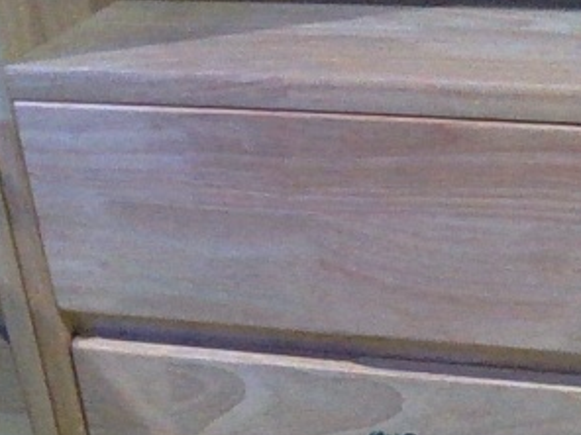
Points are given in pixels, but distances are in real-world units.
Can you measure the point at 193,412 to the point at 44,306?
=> 0.115m
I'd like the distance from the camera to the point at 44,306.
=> 0.480m
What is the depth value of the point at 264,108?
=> 0.392m
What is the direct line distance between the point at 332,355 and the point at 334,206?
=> 0.107m
